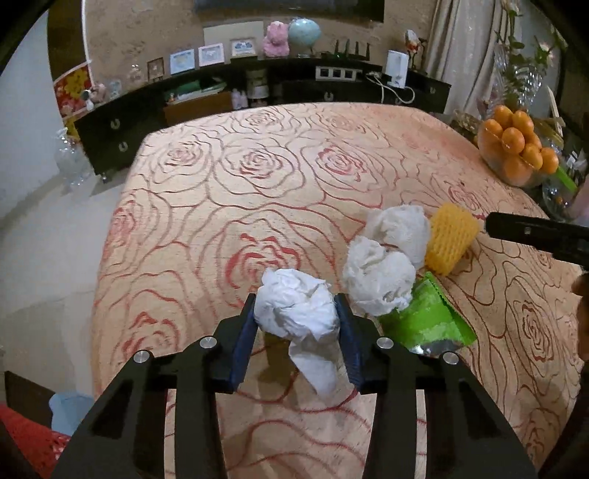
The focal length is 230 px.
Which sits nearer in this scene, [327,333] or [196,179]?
[327,333]

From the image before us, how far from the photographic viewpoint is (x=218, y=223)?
0.185 meters

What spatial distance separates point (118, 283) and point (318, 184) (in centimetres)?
20.6

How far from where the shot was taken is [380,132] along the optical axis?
1.059 ft

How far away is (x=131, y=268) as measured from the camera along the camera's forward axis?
0.502ft

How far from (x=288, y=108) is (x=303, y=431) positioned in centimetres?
46.0

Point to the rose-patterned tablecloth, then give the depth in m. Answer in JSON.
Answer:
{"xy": [206, 206], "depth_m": 0.198}

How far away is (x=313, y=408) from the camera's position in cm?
10.1

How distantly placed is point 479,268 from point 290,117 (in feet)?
1.159

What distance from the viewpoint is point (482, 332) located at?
4.79 inches

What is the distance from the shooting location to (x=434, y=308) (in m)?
0.116

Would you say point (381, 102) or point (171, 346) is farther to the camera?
point (381, 102)

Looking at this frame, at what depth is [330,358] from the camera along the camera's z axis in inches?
4.05

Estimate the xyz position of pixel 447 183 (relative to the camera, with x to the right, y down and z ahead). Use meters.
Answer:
(0.200, -0.080, 0.241)

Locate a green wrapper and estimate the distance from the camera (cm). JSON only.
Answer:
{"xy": [431, 317], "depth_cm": 11.2}

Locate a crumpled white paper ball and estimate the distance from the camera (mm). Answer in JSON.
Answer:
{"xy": [298, 313], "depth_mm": 99}

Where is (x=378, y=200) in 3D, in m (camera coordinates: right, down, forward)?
(0.082, -0.043, 0.208)

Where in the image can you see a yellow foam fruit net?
(451,240)

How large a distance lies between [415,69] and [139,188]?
1.930 meters

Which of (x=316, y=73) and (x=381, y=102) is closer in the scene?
(x=316, y=73)

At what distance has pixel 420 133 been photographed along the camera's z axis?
34.6 cm
